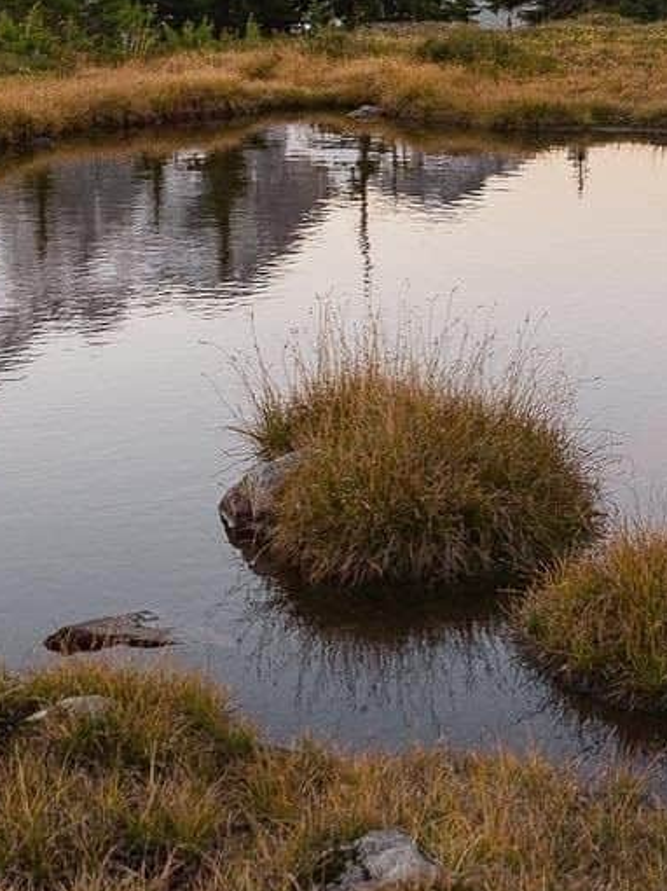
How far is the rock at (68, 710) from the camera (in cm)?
589.5
